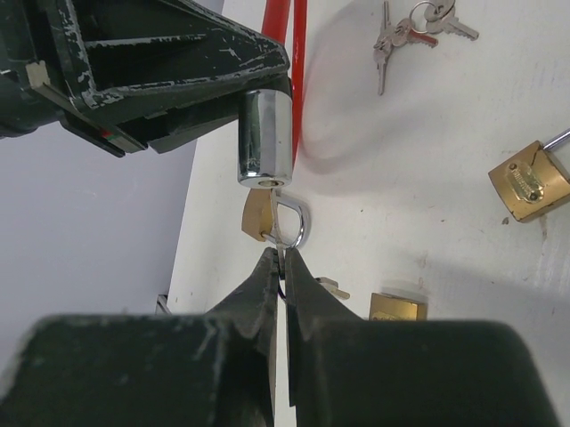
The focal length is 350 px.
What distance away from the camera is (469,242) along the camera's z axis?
0.618 ft

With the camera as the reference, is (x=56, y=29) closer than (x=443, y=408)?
No

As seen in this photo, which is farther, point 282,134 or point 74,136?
point 74,136

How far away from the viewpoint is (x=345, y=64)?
1.018 ft

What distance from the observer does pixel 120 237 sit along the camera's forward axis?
0.704 metres

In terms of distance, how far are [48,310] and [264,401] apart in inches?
29.63

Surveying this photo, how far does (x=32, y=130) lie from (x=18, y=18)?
0.199ft

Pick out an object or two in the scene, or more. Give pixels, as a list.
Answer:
- key (280, 252)

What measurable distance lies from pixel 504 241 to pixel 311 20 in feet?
1.031

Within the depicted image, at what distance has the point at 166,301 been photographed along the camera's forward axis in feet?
2.356

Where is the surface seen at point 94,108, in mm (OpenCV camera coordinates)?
(-73, -41, 130)

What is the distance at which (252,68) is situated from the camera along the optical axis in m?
0.147

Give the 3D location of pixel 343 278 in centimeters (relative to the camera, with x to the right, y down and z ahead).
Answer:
(4.4, 4.9, 26.8)

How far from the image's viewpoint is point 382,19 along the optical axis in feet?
0.912

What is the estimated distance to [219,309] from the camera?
0.277 ft

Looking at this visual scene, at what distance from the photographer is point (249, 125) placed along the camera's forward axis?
15.3 cm

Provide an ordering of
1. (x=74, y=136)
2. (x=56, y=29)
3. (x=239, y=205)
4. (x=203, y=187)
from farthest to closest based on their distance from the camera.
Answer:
(x=74, y=136) > (x=203, y=187) > (x=239, y=205) > (x=56, y=29)

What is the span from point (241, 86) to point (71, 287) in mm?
681
